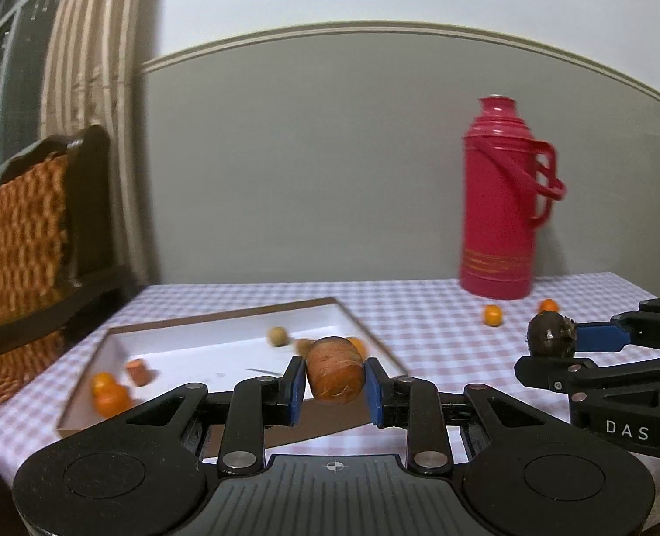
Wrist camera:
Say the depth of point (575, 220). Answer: Approx. 61.9 centimetres.
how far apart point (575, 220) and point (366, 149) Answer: Approx. 53.1 centimetres.
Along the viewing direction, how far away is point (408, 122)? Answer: Approx. 60.8 centimetres.
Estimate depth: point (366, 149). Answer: Approx. 63.1 centimetres.
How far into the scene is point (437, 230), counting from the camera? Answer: Approx. 66.2 centimetres.
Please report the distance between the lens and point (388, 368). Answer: Approx. 30.1 centimetres.
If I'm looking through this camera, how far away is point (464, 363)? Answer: Approx. 35.4 centimetres.
